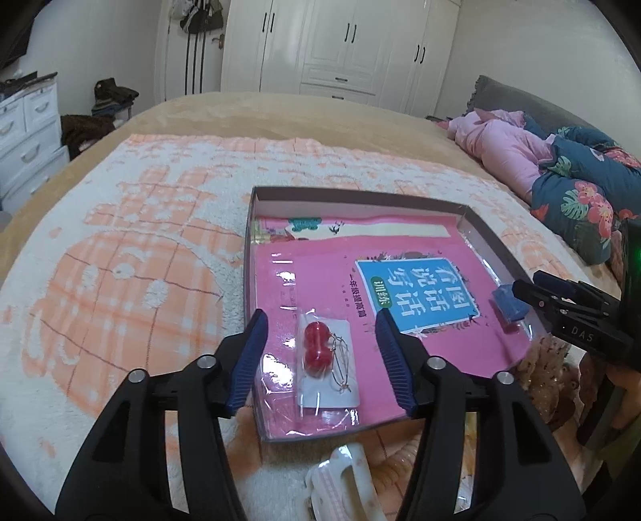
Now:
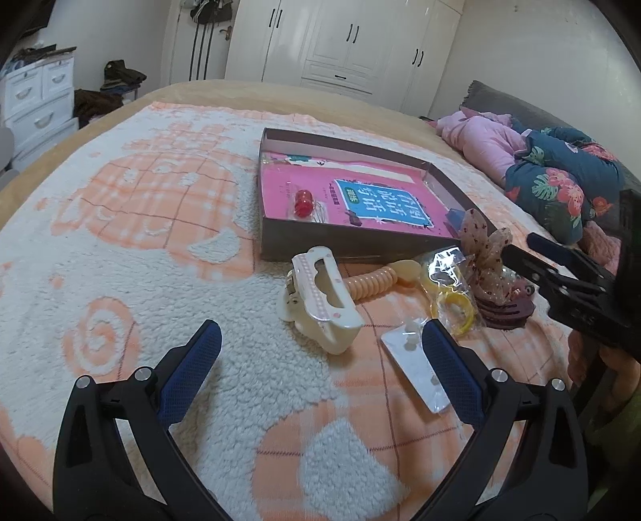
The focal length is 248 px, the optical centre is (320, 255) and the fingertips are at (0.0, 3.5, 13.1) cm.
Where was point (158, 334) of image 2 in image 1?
out of view
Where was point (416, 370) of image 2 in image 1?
out of view
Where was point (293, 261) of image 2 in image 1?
[312, 480]
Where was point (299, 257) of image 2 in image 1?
[320, 471]
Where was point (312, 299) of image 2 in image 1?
out of view
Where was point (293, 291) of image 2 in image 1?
[314, 514]
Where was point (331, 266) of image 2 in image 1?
[363, 479]
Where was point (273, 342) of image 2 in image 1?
out of view
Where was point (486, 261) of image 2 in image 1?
[540, 377]
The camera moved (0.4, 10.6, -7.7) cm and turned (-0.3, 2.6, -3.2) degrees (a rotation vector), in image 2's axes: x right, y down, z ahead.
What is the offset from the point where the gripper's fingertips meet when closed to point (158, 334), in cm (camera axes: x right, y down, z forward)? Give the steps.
In image 1: out of view, so can't triangulate
Estimated depth ≈ 11.5 cm
Right of the camera ≈ -9.3 cm
Down from the camera ≈ 4.6 cm
Offset = (right, down, depth) − fingertips = (-9.3, 4.6, 11.5) − (0.0, 3.5, 13.1) = (-9.3, 1.1, -1.6) cm
Between the fingers? no
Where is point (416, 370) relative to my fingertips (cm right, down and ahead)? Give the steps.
In image 1: out of view, so can't triangulate
Estimated depth ≈ 13.1 cm
Right of the camera ≈ 5.9 cm
Down from the camera ≈ 7.0 cm
Offset = (right, down, depth) − fingertips = (5.9, 7.0, 13.1) − (0.0, 3.5, 13.1) = (5.9, 3.5, 0.0) cm
Between the fingers? no
